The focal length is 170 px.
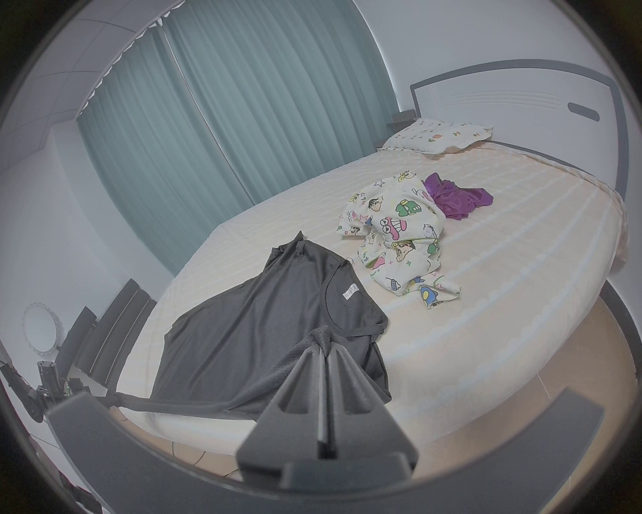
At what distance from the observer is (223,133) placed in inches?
47.64

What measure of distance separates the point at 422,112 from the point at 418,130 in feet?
1.049

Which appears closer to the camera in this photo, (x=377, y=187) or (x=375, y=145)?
(x=377, y=187)

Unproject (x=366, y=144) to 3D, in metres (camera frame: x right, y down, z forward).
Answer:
(0.443, -1.096, 1.467)

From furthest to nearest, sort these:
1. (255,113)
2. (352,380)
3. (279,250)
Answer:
(255,113)
(279,250)
(352,380)

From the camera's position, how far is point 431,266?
0.257 meters

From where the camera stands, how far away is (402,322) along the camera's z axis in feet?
0.782

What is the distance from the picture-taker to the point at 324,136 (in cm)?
136.4

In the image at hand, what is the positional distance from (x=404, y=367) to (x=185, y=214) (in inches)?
87.88

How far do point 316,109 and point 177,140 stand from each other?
52.92 inches

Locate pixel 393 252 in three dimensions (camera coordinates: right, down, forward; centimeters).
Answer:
(12.9, -0.9, 29.2)

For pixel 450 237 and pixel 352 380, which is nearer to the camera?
pixel 352 380

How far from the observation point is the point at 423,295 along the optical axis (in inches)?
9.60

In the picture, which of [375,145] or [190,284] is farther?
[375,145]

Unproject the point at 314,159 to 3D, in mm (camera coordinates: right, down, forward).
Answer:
(-59, -912, 1474)

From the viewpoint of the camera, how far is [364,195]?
370mm

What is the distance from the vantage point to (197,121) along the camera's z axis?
3.593ft

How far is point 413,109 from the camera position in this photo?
1075 mm

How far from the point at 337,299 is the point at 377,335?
0.341 ft

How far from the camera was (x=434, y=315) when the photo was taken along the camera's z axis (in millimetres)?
223

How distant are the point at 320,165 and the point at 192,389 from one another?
1722mm

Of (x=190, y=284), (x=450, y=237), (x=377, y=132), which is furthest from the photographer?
(x=377, y=132)

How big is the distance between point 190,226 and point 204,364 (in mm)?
1968
